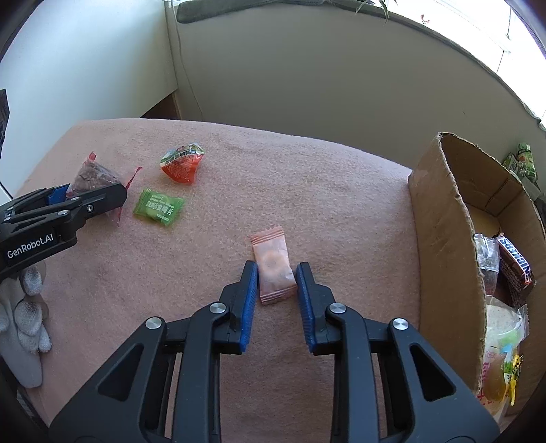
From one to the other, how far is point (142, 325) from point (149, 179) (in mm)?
145

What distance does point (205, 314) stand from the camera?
7.3 cm

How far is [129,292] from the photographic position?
0.366 feet

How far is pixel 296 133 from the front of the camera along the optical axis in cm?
62.2

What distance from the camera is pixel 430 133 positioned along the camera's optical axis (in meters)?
0.46

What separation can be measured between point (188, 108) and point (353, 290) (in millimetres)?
771

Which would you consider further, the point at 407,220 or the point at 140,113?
the point at 140,113

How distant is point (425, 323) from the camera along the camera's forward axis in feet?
0.30

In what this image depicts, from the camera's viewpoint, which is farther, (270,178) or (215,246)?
(270,178)

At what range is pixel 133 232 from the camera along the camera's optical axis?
0.14m

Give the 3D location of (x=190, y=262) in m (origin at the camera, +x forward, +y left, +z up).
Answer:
(0.127, 0.054, -0.031)

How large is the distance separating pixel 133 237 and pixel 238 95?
1.874ft

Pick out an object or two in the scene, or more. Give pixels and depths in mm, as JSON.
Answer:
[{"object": "open cardboard box", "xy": [444, 239], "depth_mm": 93}, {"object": "small pink sachet", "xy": [275, 269], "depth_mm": 121}]

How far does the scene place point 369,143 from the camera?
1.875 feet

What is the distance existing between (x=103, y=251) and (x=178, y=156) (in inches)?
4.01

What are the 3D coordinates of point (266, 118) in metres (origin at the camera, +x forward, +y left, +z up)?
(0.605, 0.026, 0.302)

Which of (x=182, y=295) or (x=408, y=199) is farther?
(x=408, y=199)

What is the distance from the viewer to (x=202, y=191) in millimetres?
160
